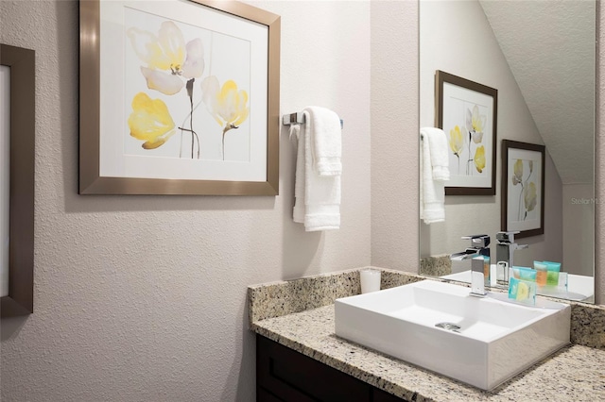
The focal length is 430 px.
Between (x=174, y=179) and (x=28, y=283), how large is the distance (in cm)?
45

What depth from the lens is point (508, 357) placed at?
0.98 meters

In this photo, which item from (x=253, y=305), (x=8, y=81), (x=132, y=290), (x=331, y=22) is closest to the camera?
(x=8, y=81)

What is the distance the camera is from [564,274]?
128 cm

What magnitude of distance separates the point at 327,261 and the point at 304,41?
85 centimetres

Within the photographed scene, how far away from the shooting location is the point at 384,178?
5.85 ft

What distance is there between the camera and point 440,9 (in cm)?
162

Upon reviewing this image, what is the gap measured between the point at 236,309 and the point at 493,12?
1.32 m

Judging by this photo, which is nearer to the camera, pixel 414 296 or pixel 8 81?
pixel 8 81

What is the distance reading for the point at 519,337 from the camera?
1020 mm

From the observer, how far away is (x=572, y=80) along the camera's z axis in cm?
126

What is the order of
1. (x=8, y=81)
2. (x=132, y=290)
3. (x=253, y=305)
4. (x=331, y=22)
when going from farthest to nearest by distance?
(x=331, y=22)
(x=253, y=305)
(x=132, y=290)
(x=8, y=81)

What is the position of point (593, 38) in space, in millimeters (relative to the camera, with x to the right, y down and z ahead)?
(823, -462, 1214)

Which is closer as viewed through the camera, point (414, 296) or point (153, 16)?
point (153, 16)

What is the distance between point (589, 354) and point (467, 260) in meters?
0.50

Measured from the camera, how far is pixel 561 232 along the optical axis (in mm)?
1276

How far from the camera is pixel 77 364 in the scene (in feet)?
3.67

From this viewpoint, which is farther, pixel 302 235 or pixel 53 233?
pixel 302 235

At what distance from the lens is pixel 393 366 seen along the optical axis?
1.07m

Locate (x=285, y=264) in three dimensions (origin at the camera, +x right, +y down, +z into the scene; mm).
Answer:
(-60, 232, 1557)

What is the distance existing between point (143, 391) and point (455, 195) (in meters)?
1.21

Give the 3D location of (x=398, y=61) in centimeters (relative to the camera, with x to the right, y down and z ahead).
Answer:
(39, -56, 173)

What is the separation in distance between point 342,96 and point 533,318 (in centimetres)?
105
